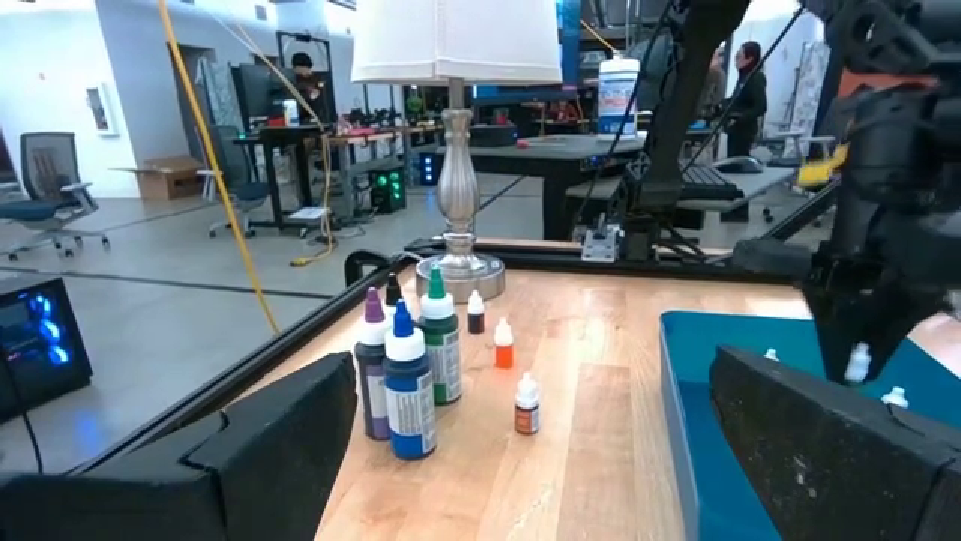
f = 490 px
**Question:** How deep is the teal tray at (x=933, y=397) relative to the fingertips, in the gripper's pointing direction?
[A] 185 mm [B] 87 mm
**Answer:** [A] 185 mm

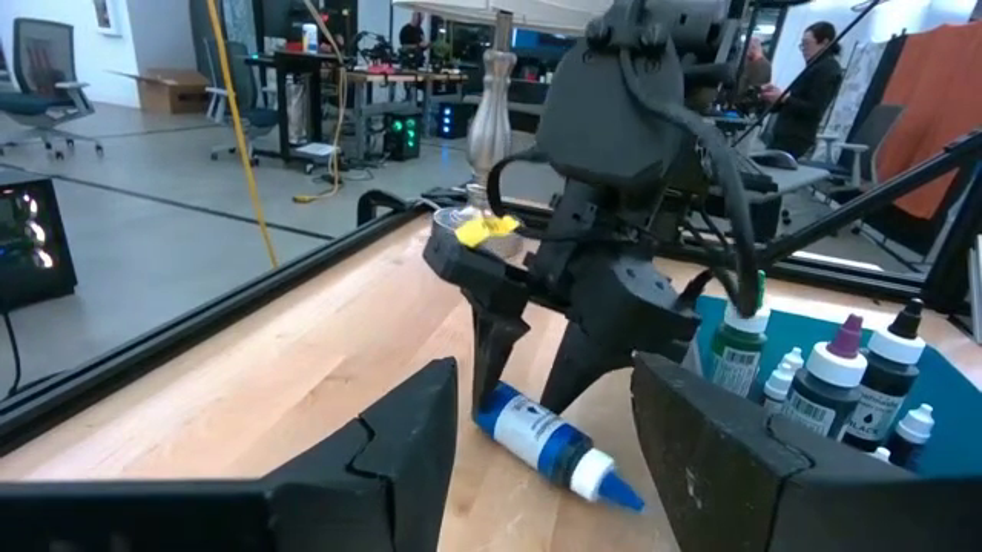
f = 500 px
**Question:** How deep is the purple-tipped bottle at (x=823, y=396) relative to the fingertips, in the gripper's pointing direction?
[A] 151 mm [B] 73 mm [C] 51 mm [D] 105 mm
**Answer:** [A] 151 mm

